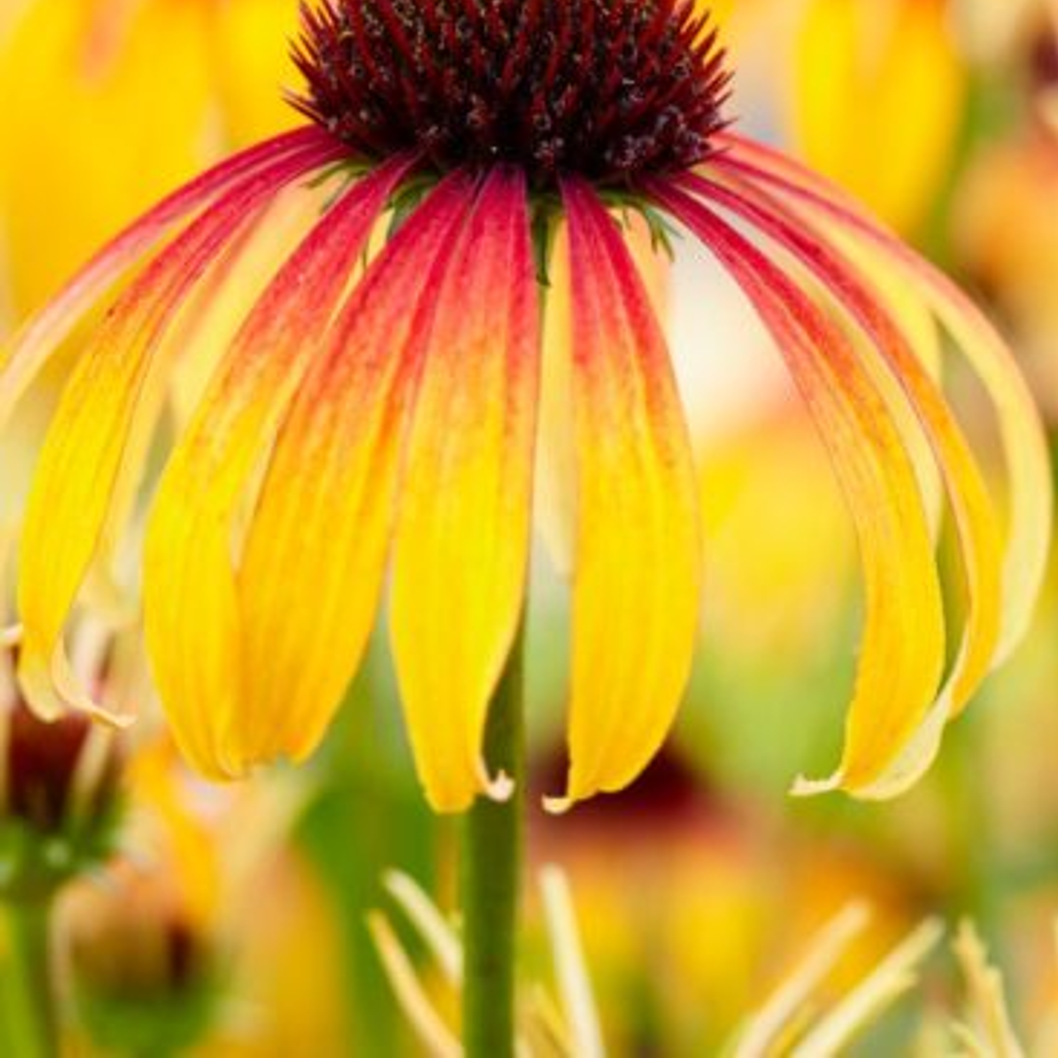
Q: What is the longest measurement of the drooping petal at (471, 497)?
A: Around 4.0 centimeters, longest side.
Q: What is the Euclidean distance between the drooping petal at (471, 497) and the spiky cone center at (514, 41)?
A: roughly 4.9 centimeters
